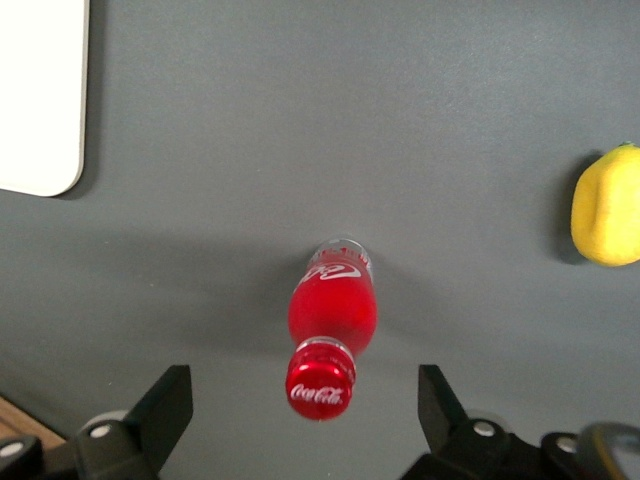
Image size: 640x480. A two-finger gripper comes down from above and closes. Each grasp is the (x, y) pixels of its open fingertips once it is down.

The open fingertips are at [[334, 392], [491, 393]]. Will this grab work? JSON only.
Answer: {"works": false, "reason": "finger_hits_object"}

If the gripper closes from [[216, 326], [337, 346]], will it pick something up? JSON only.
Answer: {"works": false, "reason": "finger_hits_object"}

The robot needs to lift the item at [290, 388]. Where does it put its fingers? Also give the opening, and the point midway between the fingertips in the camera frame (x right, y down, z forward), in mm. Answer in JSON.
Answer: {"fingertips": [[271, 345], [379, 359]], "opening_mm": 50, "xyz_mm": [0, 51, 176]}

